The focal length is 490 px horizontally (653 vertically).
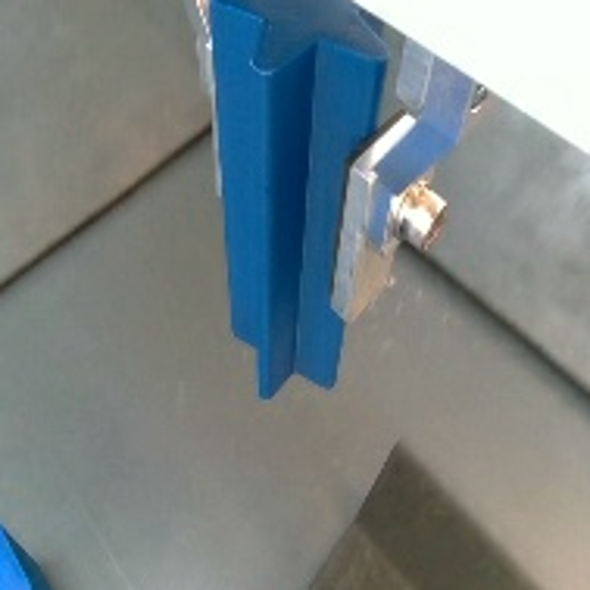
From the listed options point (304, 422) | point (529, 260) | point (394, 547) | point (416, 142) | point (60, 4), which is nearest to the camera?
point (416, 142)

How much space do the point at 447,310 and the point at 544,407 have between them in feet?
0.243

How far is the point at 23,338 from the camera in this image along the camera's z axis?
30.9 centimetres

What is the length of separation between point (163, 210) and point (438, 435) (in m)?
0.230

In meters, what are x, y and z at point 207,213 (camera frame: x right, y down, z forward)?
(-0.067, -0.046, 0.373)

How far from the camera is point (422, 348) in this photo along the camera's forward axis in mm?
323

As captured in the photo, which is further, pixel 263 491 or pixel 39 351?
pixel 39 351

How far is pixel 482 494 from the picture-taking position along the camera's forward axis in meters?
0.276

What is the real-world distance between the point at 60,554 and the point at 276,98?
22.4 cm

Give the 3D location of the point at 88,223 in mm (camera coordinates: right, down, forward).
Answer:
(-155, -41, 362)

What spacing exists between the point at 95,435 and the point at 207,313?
9.3cm

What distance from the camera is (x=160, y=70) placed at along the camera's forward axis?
38.7 cm

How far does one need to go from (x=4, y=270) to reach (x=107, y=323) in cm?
7.9

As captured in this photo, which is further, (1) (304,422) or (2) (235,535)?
(1) (304,422)

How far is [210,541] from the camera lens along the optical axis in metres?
0.254

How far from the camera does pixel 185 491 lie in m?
0.267

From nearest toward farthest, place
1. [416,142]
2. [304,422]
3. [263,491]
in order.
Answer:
[416,142]
[263,491]
[304,422]

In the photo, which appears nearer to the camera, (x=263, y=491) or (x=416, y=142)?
(x=416, y=142)

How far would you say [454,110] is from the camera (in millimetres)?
106

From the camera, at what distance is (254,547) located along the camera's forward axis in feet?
0.834

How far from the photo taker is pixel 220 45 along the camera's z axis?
4.57 inches

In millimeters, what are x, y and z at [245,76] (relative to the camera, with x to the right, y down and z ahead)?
(-12, -38, 115)

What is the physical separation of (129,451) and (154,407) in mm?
25
